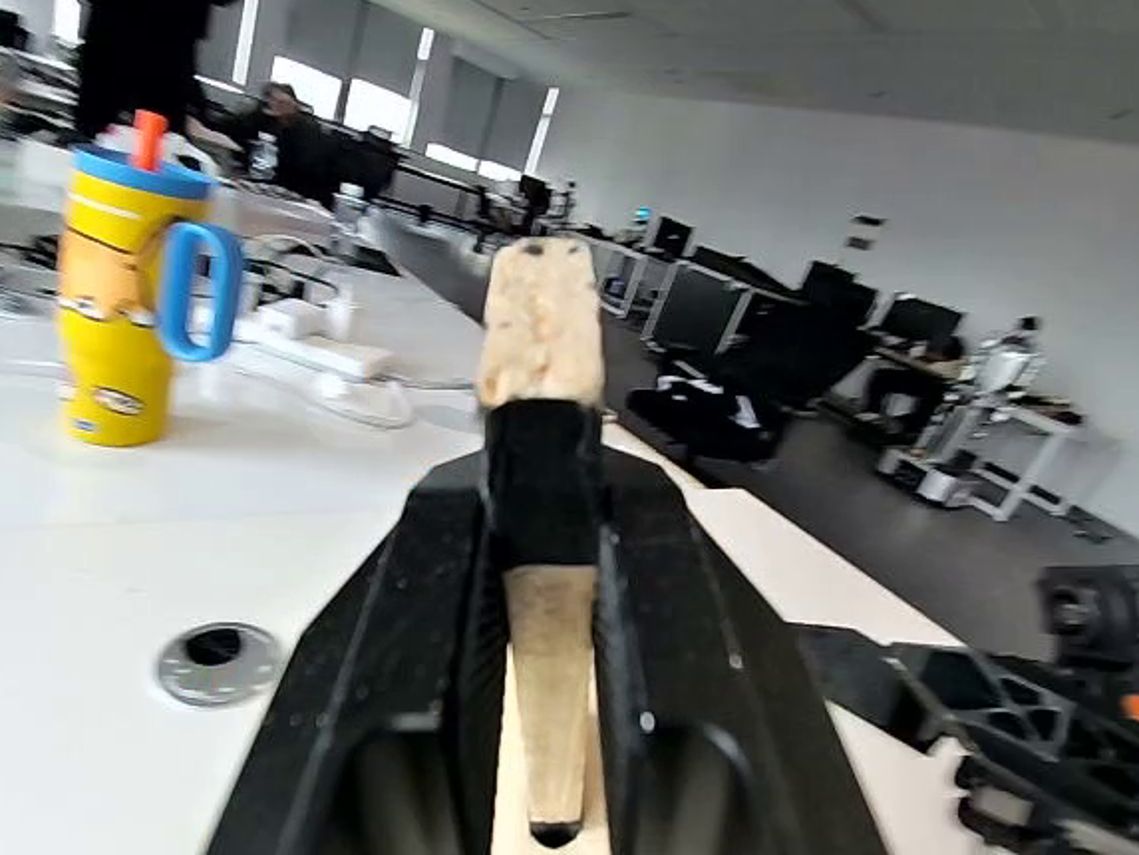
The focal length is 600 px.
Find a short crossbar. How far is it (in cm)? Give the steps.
Pixel: (541, 329)
Opposite edges: (493, 539), (597, 539)
Apparent size = 597 - 493 = 104 px
Physical size ~ 1.2 cm
Distance from the camera = focal length * physical size / apparent size = 600 * 1.2 / 104 = 6.9 cm
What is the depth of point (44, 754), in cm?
25.0
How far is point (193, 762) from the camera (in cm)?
26.7
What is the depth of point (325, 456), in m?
0.548
